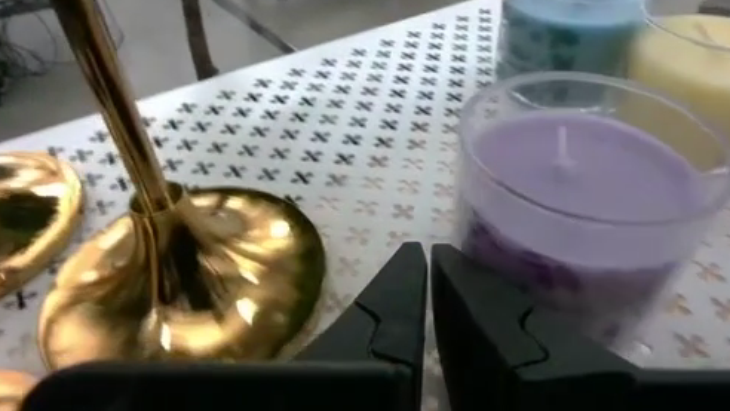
Operator: What's the depth to the spot at pixel (263, 266), in centimeters? Roughly is fine.
Robot: 12 cm from the camera.
Operator: Tell me how far into the scene the spot at pixel (465, 291) sits, measured from the camera. (Unit: centimeters) Roughly is fine.
Robot: Depth: 8 cm.
Operator: How far does the camera sit from the spot at pixel (485, 336), in centimeters? Roughly is fine.
Robot: Approximately 7 cm.
Operator: depth from camera for the spot at pixel (411, 261)
(Unit: centimeters) Roughly is fine.
Robot: 9 cm, roughly.
Operator: When you look at this photo, can you tell me which of the two, the spot at pixel (389, 2) or the spot at pixel (368, 122), is positioned farther away from the camera that took it?
Robot: I think the spot at pixel (389, 2).
Operator: How far does the spot at pixel (411, 261) sit from the spot at pixel (263, 266), in centimeters? Roughly is fine.
Robot: 4 cm or so.
Operator: how far away is the spot at pixel (426, 189) from the camera in this shot
(Unit: centimeters) Roughly is fine.
Robot: Approximately 16 cm.
